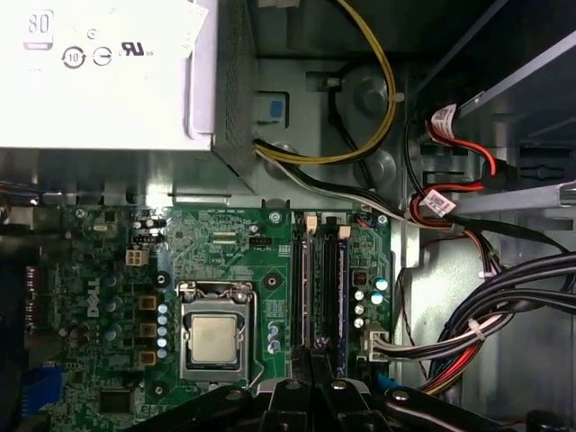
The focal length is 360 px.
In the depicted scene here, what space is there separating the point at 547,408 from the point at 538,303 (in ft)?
0.483

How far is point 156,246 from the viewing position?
9.49 inches

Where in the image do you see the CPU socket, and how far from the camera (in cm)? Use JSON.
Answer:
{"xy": [214, 337], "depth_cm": 23.5}

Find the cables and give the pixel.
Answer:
(468, 342)

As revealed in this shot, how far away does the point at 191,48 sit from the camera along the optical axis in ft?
0.331

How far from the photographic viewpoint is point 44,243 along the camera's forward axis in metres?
0.221

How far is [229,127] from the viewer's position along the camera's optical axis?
5.04 inches

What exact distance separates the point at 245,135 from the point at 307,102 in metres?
0.095

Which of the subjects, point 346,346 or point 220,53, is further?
point 346,346

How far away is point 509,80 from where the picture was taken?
0.144m

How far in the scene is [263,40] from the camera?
22.9 cm

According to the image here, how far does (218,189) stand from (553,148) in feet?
0.762

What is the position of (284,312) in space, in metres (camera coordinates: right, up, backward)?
(-0.002, -0.063, -0.241)

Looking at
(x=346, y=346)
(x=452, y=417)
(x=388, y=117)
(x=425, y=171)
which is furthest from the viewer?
(x=425, y=171)

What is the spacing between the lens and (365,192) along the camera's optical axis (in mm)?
238

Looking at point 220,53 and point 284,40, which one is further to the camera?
point 284,40

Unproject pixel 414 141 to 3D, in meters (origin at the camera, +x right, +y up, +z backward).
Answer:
(0.088, 0.054, -0.247)

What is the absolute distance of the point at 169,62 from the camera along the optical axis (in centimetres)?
10.1

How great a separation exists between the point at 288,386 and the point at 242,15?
15.0 cm
